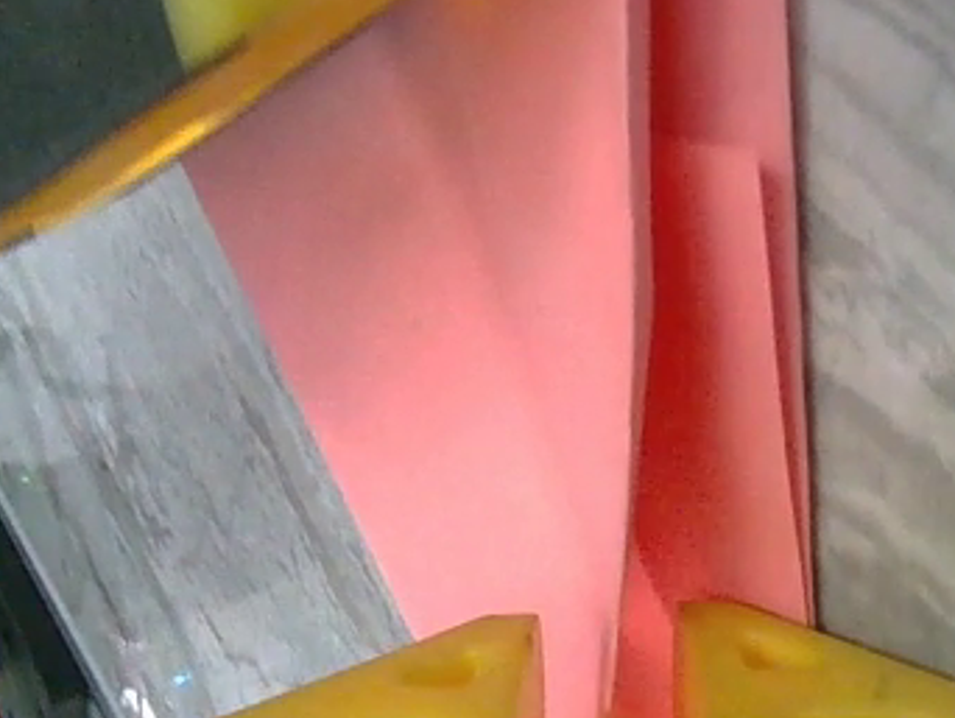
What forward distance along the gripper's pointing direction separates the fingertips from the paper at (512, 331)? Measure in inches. 1.0 inches
